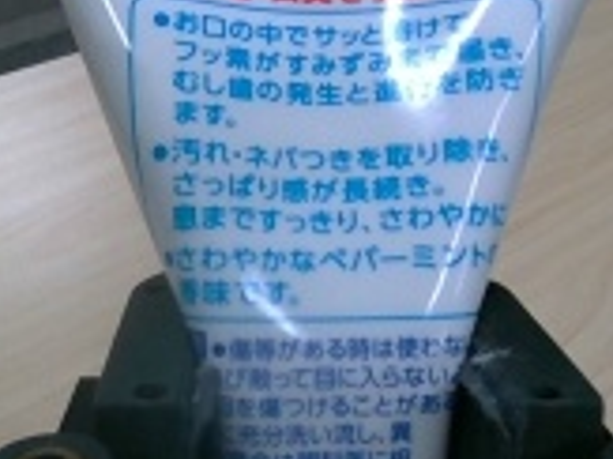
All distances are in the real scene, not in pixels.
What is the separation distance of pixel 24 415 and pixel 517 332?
18.6 cm

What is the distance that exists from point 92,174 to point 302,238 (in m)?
0.25

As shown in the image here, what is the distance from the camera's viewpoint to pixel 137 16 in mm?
84

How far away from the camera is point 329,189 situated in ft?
0.28

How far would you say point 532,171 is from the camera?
362 mm

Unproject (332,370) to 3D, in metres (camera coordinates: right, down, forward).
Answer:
(0.003, 0.015, 0.084)

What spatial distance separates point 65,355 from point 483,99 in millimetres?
201

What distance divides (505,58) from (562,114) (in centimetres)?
32.7

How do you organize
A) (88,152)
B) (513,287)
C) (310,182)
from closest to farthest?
(310,182)
(513,287)
(88,152)

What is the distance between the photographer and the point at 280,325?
84mm

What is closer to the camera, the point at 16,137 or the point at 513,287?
the point at 513,287

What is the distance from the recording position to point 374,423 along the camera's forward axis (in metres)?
0.08

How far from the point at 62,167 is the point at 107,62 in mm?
247

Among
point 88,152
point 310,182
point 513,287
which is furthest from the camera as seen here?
point 88,152

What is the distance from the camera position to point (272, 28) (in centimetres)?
8.4

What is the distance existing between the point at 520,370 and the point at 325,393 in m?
0.02

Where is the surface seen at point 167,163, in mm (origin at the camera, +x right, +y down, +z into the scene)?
(-15, -7, 85)

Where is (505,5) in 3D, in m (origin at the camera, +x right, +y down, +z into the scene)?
(0.020, -0.022, 0.086)

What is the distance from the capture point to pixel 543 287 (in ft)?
1.02

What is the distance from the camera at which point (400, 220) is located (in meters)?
0.09

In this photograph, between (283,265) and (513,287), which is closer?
(283,265)

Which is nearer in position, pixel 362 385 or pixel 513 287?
pixel 362 385

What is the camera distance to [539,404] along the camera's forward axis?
3.04 inches
